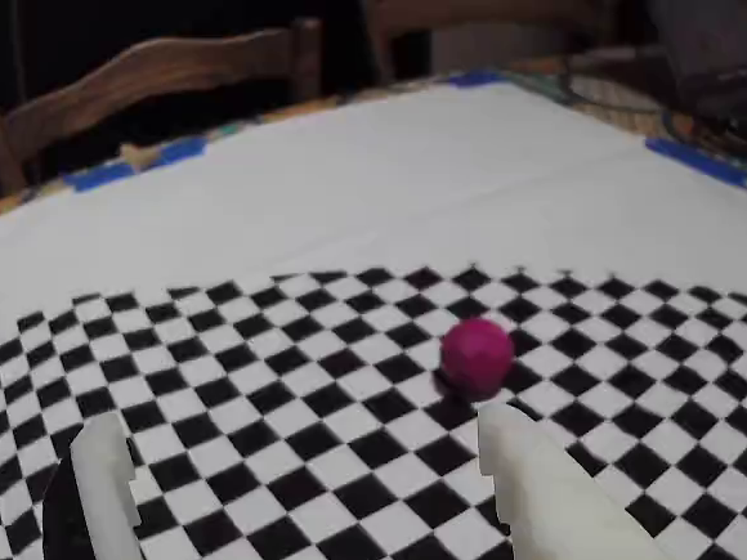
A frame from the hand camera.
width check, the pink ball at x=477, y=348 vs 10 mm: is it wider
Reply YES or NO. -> YES
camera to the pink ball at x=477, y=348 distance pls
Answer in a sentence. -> The pink ball at x=477, y=348 appears at a camera distance of 308 mm.
